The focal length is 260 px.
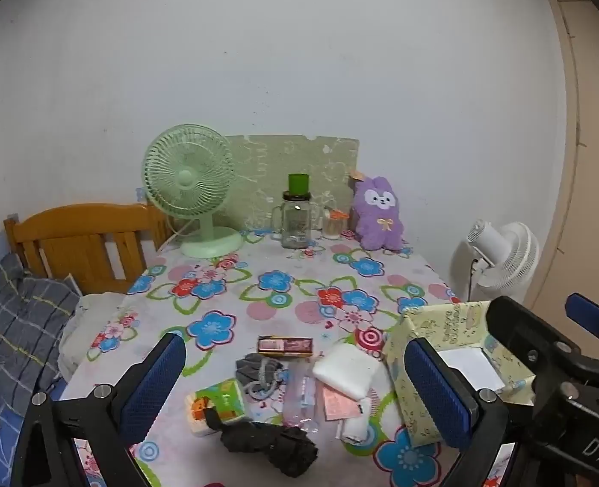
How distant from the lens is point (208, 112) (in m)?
0.649

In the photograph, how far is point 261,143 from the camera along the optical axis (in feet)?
2.311

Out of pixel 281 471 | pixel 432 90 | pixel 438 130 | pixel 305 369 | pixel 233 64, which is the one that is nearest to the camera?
pixel 281 471

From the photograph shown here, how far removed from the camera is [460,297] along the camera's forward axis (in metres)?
0.981

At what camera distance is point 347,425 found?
240 millimetres

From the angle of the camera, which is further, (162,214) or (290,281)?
(162,214)

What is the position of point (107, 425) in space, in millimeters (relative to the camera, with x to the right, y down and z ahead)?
(-53, 49, 44)

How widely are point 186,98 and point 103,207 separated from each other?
0.437 m

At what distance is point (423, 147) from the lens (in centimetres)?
73.3

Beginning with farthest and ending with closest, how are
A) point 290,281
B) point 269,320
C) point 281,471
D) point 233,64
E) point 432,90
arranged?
point 432,90, point 233,64, point 290,281, point 269,320, point 281,471

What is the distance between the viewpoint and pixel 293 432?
0.725 feet

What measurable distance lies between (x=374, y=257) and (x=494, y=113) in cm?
73.2

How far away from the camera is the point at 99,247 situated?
740 mm

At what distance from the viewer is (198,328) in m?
0.401

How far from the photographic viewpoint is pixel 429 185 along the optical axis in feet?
2.578

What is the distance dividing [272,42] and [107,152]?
605 millimetres

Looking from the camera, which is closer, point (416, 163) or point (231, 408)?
point (231, 408)

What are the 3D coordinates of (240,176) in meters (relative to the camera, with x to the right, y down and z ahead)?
(-0.169, -0.196, 0.738)

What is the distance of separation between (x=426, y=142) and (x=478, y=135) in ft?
0.769

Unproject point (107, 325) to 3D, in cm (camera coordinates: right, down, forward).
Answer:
(-35.2, 14.4, 37.3)

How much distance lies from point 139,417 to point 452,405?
101 millimetres

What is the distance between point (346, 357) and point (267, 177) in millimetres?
570

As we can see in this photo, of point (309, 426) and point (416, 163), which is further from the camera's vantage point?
point (416, 163)
